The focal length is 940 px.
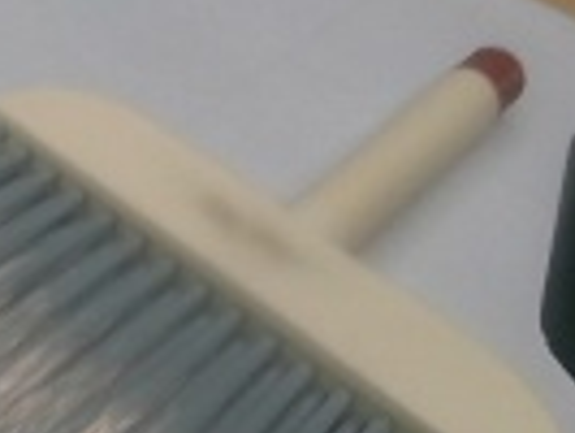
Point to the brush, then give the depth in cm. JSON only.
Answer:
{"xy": [270, 318], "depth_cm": 20.6}

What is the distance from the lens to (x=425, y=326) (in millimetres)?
215

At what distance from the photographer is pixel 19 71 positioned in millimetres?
280

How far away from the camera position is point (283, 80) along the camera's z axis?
323 millimetres

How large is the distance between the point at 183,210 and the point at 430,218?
96mm

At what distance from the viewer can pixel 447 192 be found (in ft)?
0.99

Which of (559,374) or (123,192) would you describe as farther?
(559,374)

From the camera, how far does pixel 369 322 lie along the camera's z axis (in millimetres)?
211

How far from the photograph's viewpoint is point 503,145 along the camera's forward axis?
0.33 m

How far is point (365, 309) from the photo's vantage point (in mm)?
214

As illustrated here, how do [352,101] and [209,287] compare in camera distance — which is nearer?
[209,287]

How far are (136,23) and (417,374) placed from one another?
0.568 ft

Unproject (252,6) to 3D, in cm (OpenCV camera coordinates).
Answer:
(-1.4, -8.0, 35.5)

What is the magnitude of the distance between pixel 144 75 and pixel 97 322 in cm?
12.2

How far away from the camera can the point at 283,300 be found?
0.21 metres

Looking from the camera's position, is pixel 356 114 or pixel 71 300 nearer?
pixel 71 300

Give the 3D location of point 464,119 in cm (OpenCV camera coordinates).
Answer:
(5.4, -3.1, 30.0)

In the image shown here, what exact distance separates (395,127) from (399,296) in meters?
0.08
